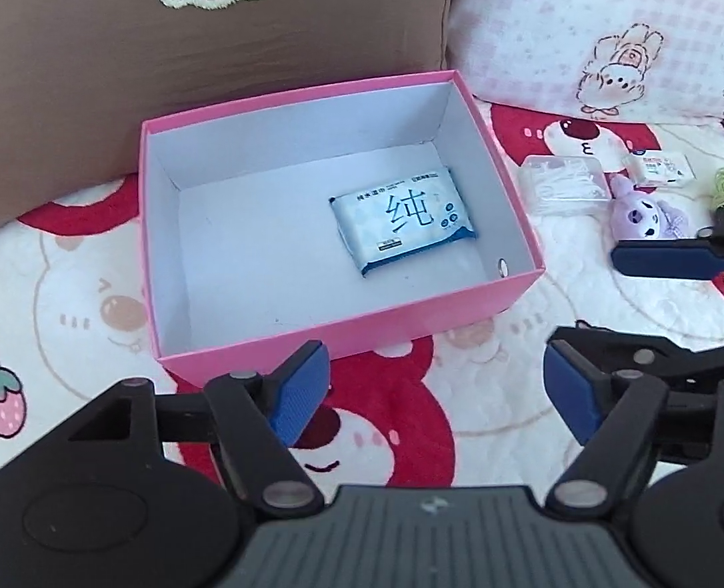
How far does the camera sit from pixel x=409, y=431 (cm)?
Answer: Roughly 40.7 cm.
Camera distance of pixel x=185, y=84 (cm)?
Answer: 39.6 cm or so.
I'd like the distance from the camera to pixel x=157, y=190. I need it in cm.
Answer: I'd say 40.5 cm.
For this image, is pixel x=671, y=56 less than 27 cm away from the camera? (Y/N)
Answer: N.
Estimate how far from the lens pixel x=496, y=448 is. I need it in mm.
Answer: Close to 402 mm.
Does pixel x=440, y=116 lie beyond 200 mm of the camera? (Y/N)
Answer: Y.
